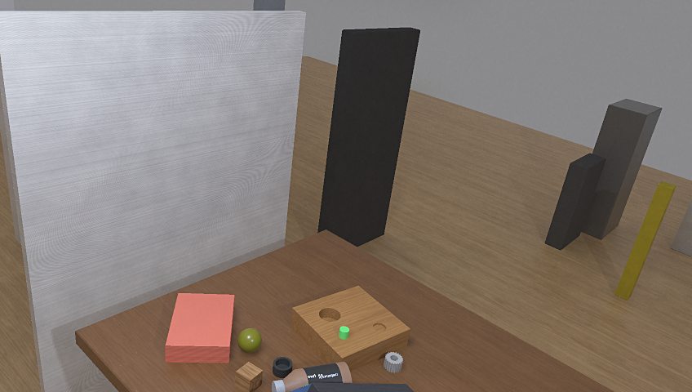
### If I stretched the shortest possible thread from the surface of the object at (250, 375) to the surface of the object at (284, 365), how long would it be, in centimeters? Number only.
2.9

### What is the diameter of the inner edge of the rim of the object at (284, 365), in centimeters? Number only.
2.4

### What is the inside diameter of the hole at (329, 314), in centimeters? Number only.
3.9

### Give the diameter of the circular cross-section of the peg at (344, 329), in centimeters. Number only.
1.6

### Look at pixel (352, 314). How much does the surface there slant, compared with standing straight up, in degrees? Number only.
90

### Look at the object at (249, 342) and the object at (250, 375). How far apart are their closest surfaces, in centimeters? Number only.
4.1

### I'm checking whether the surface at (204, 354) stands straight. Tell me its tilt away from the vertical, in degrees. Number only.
0

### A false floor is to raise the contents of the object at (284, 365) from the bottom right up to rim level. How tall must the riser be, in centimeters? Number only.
1.2

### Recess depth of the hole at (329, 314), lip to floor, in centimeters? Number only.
2.1

